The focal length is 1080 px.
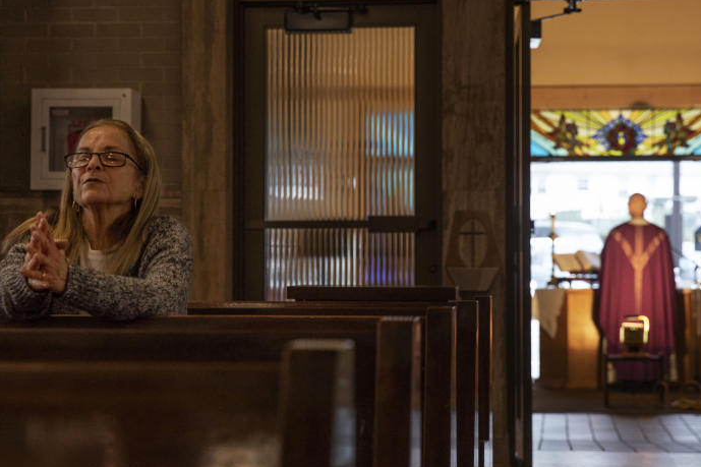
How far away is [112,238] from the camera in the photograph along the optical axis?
2596mm

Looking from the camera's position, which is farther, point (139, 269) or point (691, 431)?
point (691, 431)

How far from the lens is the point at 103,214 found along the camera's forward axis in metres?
2.56

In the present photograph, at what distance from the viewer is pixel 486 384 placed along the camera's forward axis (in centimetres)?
300

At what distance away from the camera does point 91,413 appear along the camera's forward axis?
46.3 inches

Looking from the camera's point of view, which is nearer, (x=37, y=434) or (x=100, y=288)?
(x=37, y=434)

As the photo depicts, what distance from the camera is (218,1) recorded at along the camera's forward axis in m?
5.14

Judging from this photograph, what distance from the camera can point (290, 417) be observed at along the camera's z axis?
861 millimetres

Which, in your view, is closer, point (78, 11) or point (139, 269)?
point (139, 269)

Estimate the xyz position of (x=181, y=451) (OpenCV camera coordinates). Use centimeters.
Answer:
(-18, 23, 115)

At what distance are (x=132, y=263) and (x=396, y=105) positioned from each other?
290 cm

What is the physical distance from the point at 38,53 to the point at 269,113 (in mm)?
1176

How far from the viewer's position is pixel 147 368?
1167mm

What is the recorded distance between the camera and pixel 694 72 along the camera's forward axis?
1011 centimetres

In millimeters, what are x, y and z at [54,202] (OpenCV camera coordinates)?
(-1444, -149, 5299)

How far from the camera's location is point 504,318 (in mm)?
4969

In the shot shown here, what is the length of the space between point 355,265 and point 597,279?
4234 mm

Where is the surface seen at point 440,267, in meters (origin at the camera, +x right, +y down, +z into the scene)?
(0.42, 0.16, 5.10)

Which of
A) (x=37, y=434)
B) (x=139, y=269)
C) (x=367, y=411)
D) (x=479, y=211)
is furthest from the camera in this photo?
(x=479, y=211)

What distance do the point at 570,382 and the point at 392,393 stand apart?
7.73 m

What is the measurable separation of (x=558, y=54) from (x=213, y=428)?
31.6 feet

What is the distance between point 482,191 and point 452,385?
10.4 feet

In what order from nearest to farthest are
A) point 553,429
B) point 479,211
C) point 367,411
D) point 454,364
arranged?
point 367,411 < point 454,364 < point 479,211 < point 553,429
